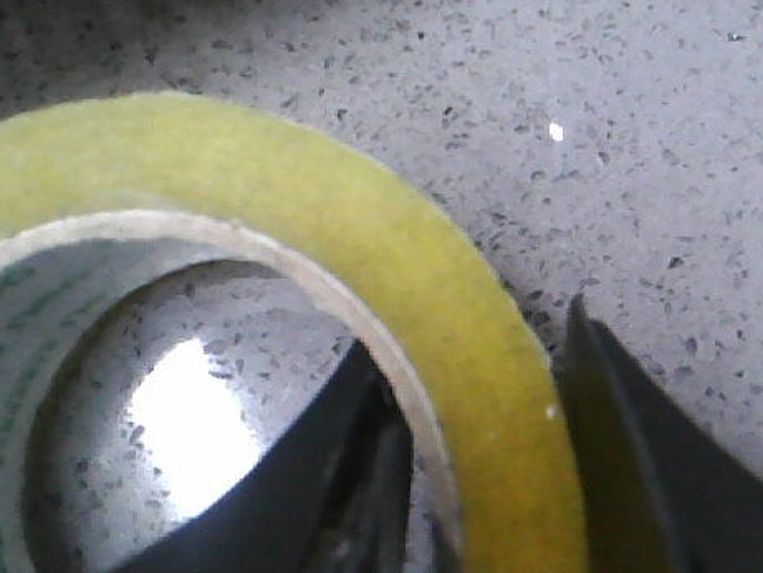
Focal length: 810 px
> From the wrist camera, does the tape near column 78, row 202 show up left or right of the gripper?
left
